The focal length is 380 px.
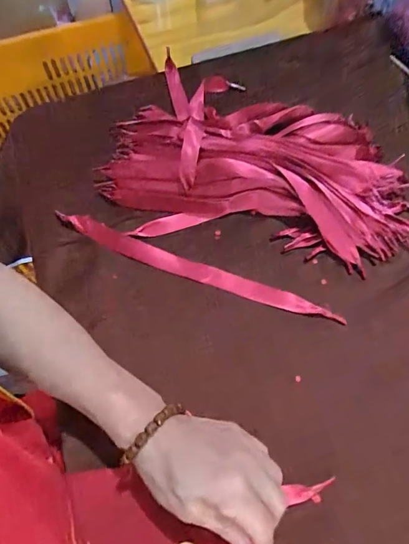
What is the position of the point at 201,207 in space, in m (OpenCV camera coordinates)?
(-0.004, -0.071, 0.413)

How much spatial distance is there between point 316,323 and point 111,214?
25.0 centimetres

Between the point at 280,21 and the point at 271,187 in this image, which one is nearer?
the point at 271,187

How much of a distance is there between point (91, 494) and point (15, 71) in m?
0.914

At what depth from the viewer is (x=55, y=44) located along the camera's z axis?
848 millimetres

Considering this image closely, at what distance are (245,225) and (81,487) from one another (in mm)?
284

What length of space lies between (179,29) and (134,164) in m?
0.433

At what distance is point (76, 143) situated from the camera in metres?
0.585

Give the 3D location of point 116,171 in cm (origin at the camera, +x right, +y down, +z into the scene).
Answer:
(-10.0, -11.4, 42.7)

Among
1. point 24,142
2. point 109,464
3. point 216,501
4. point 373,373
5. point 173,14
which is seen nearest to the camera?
point 216,501

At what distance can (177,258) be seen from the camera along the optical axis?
388 mm

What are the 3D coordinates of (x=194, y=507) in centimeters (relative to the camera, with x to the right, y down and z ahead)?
(-0.7, 15.3, 24.4)

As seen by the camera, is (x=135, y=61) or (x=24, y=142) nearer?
(x=24, y=142)

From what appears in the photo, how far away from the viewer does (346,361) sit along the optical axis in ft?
1.224

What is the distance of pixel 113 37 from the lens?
0.819 meters

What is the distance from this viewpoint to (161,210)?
41.5 centimetres

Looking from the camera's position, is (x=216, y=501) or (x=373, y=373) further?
(x=373, y=373)

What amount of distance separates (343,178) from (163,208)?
19.3cm

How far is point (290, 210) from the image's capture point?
1.324 ft

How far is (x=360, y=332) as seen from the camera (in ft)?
1.223

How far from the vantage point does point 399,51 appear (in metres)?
0.516

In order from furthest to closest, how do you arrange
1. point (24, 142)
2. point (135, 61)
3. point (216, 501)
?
point (135, 61), point (24, 142), point (216, 501)
